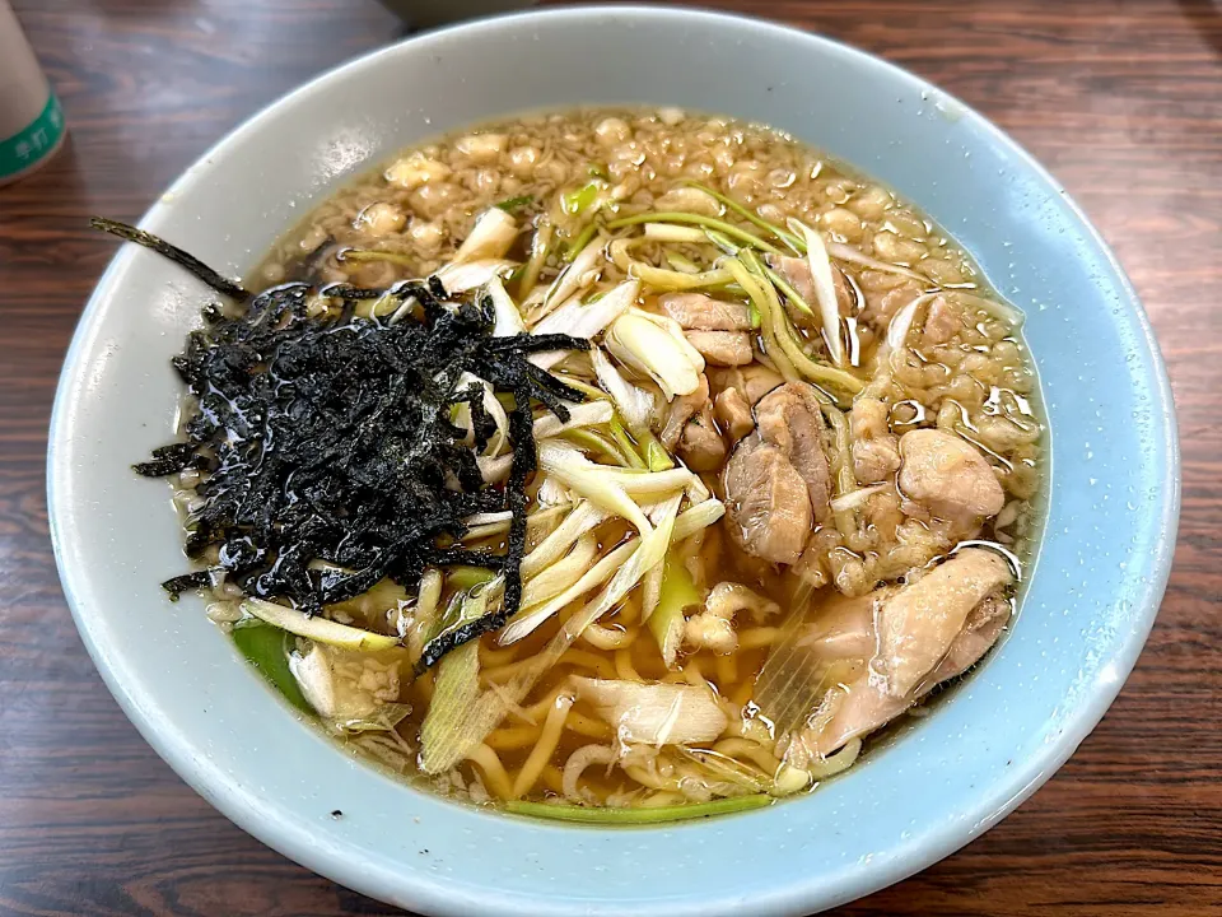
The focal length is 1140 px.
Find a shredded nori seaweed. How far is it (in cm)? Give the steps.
Position in the image: (350, 438)
Opposite edges: (194, 415), (533, 469)
Span in the image = √((533 − 194)² + (469 − 415)²) = 343 px
True span ≈ 6.7 cm
Depth = focal length × true span / span in the image = 1140 × 6.7 / 343 = 22.3 cm
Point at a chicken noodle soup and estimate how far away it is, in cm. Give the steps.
Position in the image: (609, 466)
Opposite edges: (144, 466), (1041, 460)
Span in the image = √((1041 − 144)² + (466 − 460)²) = 897 px
True span ≈ 17.5 cm
Depth = focal length × true span / span in the image = 1140 × 17.5 / 897 = 22.2 cm
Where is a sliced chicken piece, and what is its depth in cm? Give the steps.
Position in the image: (884, 706)
Opposite edges: (810, 746), (1011, 609)
Span in the image = √((1011 − 810)² + (746 − 609)²) = 243 px
True span ≈ 4.4 cm
Depth = focal length × true span / span in the image = 1140 × 4.4 / 243 = 20.6 cm
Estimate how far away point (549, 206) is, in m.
0.272
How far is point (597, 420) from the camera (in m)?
0.226
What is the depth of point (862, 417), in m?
0.230
